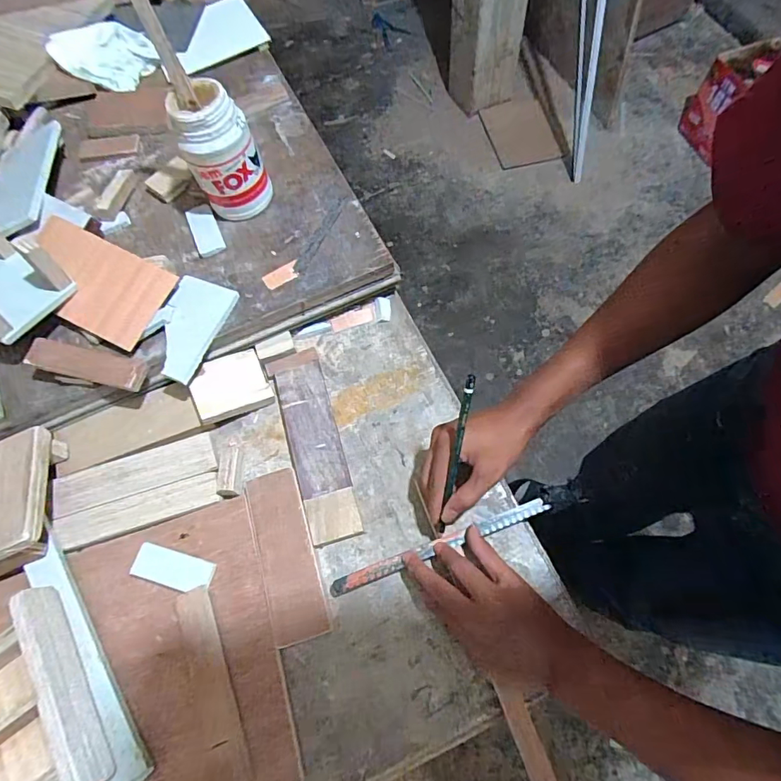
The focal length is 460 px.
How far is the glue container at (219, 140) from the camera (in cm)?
52.1
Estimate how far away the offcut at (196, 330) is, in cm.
50.2
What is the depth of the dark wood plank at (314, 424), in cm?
50.4
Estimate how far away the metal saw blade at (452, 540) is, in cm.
43.6
